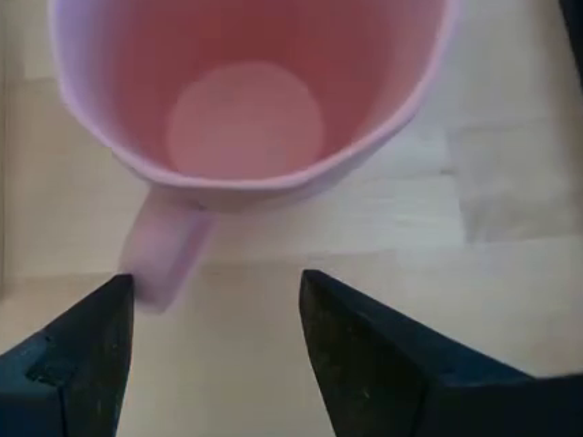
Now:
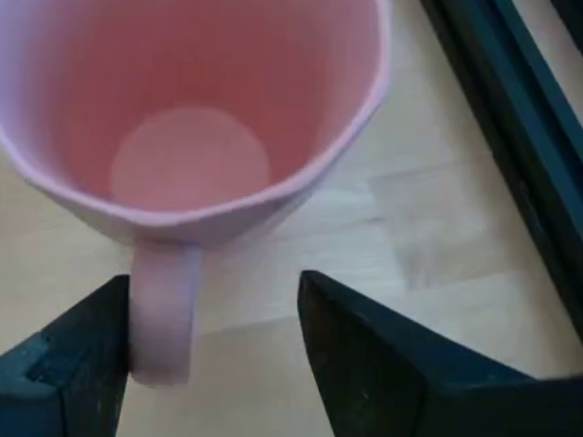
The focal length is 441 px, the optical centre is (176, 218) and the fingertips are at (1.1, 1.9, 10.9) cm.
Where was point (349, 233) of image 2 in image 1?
[417, 182]
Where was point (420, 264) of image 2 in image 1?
[484, 219]
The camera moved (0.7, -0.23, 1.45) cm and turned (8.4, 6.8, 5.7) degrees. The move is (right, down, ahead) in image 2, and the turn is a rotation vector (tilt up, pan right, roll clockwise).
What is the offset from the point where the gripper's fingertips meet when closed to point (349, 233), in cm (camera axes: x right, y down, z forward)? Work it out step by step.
Same point in image 1: (417, 182)
Lens distortion: small
With the camera's turn undone = (417, 182) rotated by (-8.4, -6.8, -5.7) degrees = (351, 227)
Shift in y = 227 - 233 = -6 px, too small to triangulate
Depth by eye ≈ 17.1 cm
Right of the camera = (x - centre x) · depth / focal length = (349 - 176) · 17.1 / 441 = 6.7 cm
Down from the camera = (y - centre y) · depth / focal length = (233 - 218) · 17.1 / 441 = 0.6 cm
From the fingertips = (right, down, depth) - fingertips = (6.7, 0.6, 17.1) - (1.1, 1.9, 10.9) = (5.6, -1.3, 6.2) cm
If I closed now, would that point be between the fingertips? no
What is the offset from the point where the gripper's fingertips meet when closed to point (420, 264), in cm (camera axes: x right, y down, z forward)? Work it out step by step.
Same point in image 1: (484, 219)
Lens distortion: small
With the camera's turn undone = (484, 219) rotated by (-8.4, -6.8, -5.7) degrees = (415, 255)
Shift in y = 255 - 264 = -9 px, too small to triangulate
Depth by eye ≈ 16.5 cm
Right of the camera = (x - centre x) · depth / focal length = (420 - 176) · 16.5 / 441 = 9.1 cm
Down from the camera = (y - centre y) · depth / focal length = (264 - 218) · 16.5 / 441 = 1.7 cm
From the fingertips = (right, down, depth) - fingertips = (9.1, 1.7, 16.5) - (1.1, 1.9, 10.9) = (8.0, -0.2, 5.6) cm
If I closed now, would that point be between the fingertips? no
